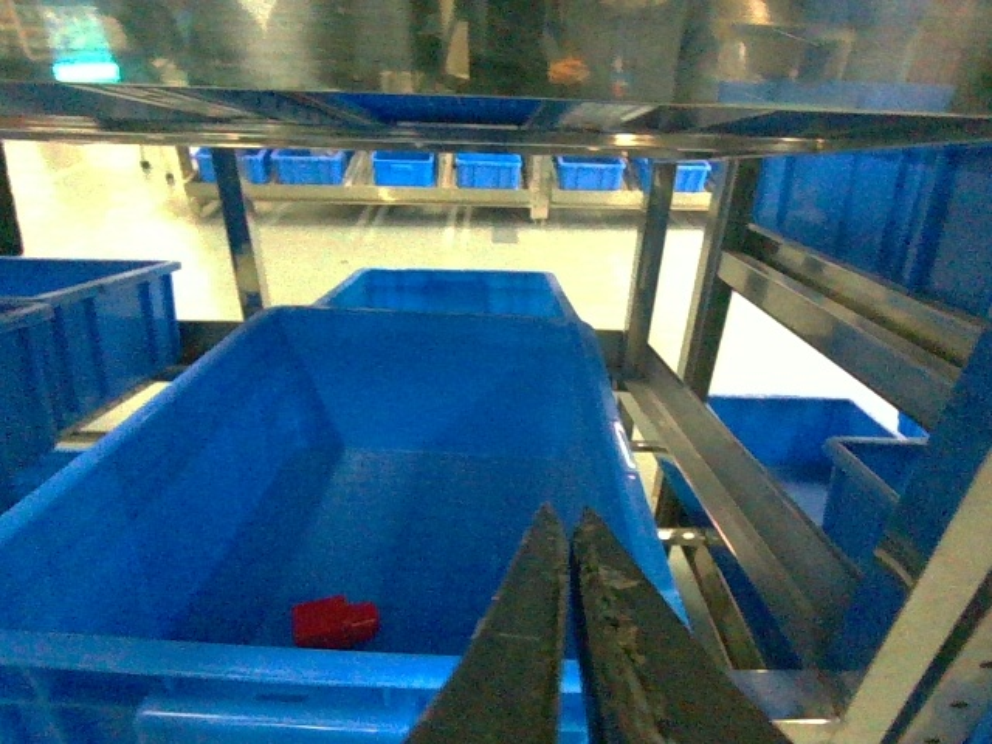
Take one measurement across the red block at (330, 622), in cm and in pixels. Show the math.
Real size ≈ 6.1 cm
Endpoints: (292, 622), (378, 622)
Apparent size = 378 − 292 = 86 px
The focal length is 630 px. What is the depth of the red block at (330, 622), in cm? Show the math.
Depth = focal length × real size / apparent size = 630 × 6.1 / 86 = 44.7 cm
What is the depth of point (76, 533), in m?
0.338
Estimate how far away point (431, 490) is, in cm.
62.7
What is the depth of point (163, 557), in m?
0.418
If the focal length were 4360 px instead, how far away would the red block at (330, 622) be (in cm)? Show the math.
Depth = focal length × real size / apparent size = 4360 × 6.1 / 86 = 309.3 cm
